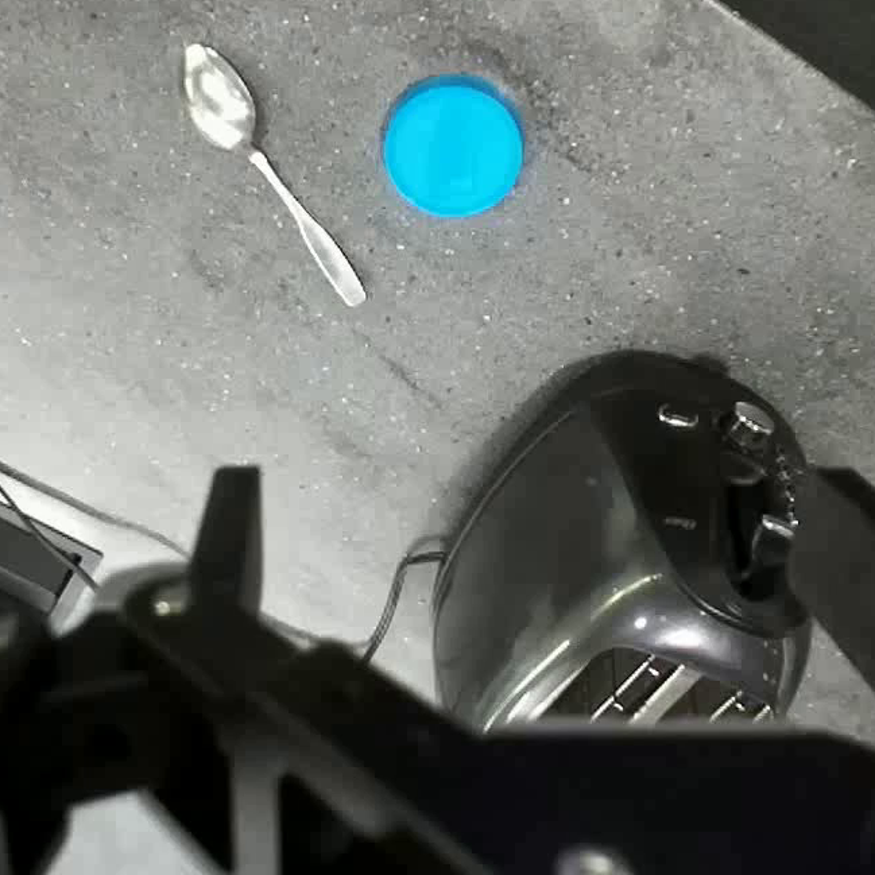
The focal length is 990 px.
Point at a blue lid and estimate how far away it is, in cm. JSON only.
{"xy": [455, 135], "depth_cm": 50.9}
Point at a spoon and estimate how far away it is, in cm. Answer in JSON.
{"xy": [220, 101], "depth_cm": 53.1}
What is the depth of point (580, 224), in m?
0.55
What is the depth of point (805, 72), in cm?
48.0
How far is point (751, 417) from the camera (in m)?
0.53
